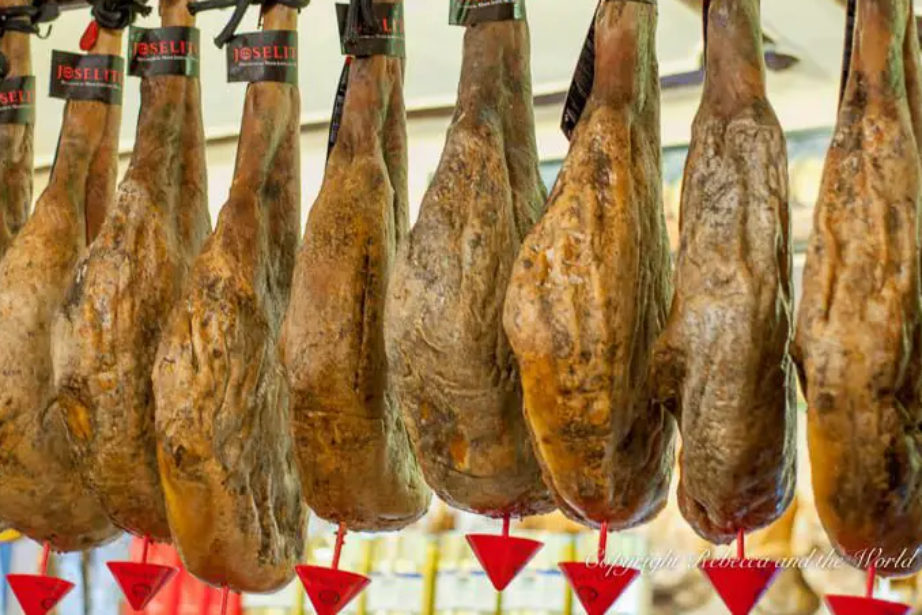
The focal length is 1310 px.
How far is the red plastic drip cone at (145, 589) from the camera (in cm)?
206.2
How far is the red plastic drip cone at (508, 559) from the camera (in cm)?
183.6
